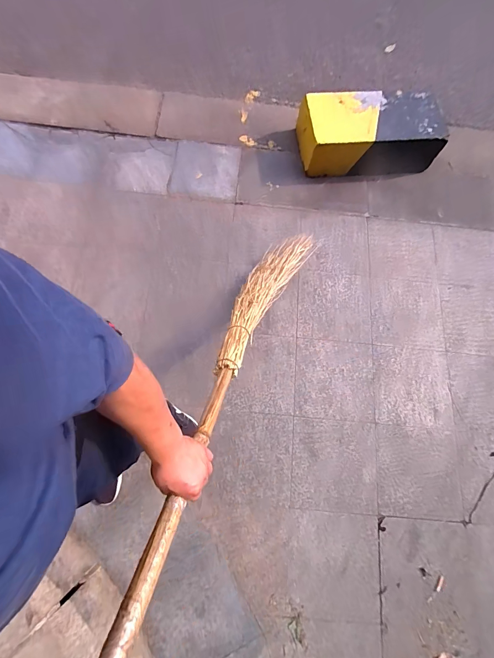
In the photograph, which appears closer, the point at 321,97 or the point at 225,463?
the point at 225,463

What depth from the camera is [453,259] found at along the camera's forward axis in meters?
1.425

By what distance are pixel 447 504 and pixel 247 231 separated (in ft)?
4.176

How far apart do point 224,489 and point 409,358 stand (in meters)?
0.848

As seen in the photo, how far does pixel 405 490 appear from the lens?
111.1cm

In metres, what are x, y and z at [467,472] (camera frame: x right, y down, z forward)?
(0.783, 0.508, 1.138)

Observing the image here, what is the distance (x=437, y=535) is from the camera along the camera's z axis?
3.487 feet

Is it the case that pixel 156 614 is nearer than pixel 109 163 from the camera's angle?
Yes

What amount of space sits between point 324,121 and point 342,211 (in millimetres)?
387

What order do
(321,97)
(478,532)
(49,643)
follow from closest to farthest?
(49,643)
(478,532)
(321,97)

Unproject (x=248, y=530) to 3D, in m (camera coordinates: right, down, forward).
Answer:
(0.004, 0.656, 1.042)

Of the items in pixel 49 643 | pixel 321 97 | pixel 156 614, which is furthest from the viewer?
pixel 321 97

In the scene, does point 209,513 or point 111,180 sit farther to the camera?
point 111,180

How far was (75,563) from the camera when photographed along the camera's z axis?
36.08 inches

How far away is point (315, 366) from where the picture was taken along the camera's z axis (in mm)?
1227

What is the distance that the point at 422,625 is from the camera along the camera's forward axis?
0.986 meters

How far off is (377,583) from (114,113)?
7.120ft

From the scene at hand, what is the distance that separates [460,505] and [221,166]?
164.7 cm

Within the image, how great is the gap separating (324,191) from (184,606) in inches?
65.43

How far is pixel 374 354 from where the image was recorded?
1261 millimetres

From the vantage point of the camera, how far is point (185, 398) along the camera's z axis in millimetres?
1180

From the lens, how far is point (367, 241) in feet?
4.655

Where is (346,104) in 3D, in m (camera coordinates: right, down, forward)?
(0.435, -0.985, 1.407)
